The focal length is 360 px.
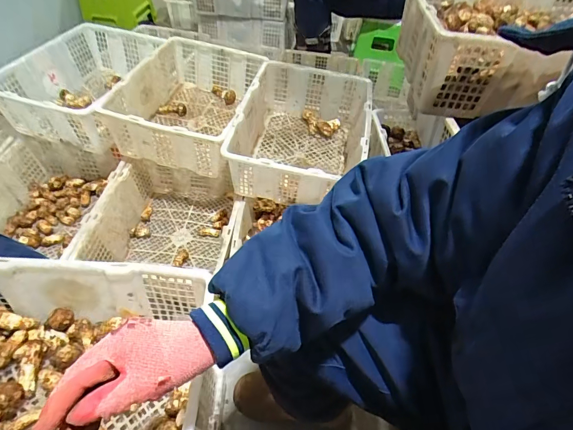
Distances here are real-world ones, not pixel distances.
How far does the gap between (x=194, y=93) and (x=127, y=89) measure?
0.312m

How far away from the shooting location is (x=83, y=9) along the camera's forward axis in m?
1.895

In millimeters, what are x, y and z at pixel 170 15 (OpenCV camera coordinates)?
(-678, -1167, 2092)

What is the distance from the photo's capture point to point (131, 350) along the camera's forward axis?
0.298 m

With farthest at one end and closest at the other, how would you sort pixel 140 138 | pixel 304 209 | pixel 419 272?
pixel 140 138 > pixel 304 209 > pixel 419 272

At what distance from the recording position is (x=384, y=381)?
0.416 metres

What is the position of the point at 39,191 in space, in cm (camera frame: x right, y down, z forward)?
(-77.7, -7.5, 112.5)

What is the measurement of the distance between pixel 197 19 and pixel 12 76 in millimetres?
1122

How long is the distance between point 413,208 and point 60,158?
118.4 centimetres

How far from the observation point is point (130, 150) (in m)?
1.031

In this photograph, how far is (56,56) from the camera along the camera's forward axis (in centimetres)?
119.6

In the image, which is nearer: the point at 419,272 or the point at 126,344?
the point at 126,344

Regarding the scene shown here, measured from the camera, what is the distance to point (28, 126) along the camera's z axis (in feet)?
3.453

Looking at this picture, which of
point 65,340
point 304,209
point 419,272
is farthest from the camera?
point 65,340

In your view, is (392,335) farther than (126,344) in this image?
Yes

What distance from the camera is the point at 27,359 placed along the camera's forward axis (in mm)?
555

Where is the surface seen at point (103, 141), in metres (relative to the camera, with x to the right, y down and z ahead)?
(-0.541, -0.216, 1.056)

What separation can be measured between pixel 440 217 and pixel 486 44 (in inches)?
17.39

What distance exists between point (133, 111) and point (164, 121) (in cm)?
13.4

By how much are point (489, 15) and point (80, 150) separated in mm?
1148

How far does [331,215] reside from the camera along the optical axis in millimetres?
366

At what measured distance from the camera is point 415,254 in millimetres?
331

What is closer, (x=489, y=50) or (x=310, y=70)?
(x=489, y=50)
